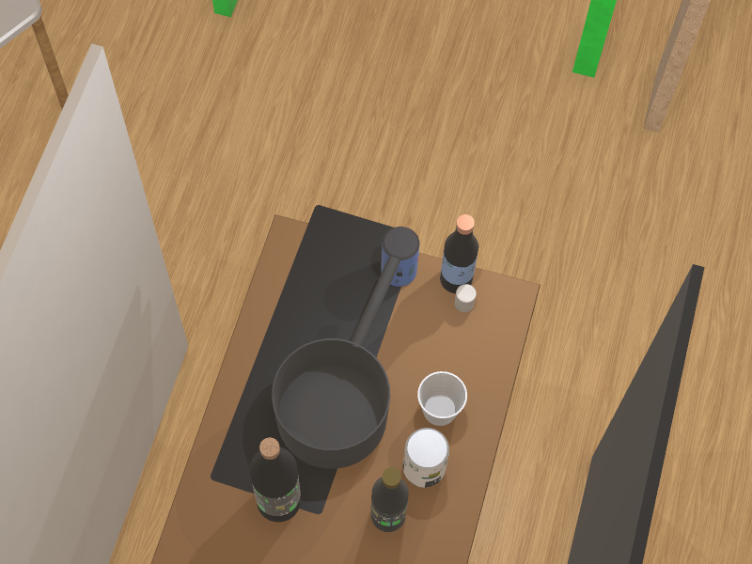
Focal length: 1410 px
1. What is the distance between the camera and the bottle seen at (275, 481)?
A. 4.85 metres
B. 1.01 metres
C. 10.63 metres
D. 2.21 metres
D. 2.21 metres
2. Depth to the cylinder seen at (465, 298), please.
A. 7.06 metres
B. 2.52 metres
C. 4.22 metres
B. 2.52 metres
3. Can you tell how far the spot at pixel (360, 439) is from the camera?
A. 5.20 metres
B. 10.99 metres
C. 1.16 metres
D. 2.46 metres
D. 2.46 metres
